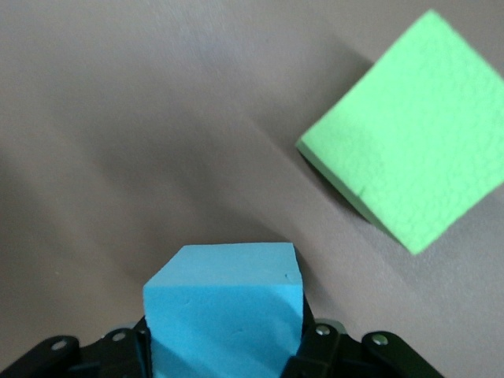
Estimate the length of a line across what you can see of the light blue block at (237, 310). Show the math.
True size: about 5.7 cm
Edges: (145, 310), (302, 310)
Size in the image = 302 - 145 = 157 px
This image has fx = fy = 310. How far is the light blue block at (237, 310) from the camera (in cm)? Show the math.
Distance = focal length * true size / size in the image = 310 * 5.7 / 157 = 11.3 cm
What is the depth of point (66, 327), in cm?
19.2
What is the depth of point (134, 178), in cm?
17.9
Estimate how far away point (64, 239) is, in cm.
18.8
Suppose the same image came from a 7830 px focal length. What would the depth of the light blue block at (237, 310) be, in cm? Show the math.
Distance = focal length * true size / size in the image = 7830 * 5.7 / 157 = 284.3 cm
